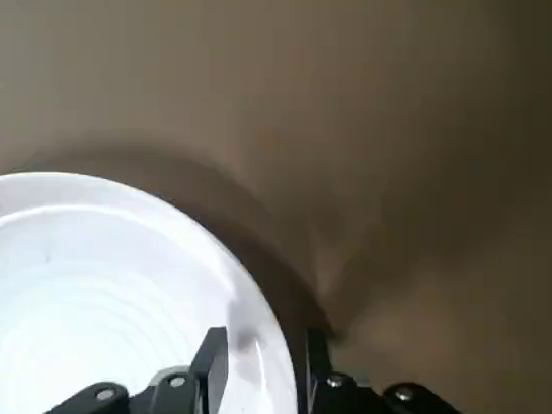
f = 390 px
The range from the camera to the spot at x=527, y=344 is 165mm.
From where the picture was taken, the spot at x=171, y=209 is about 154mm away.
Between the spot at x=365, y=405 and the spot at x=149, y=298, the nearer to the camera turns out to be the spot at x=365, y=405.
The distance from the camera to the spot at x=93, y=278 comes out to 170mm.
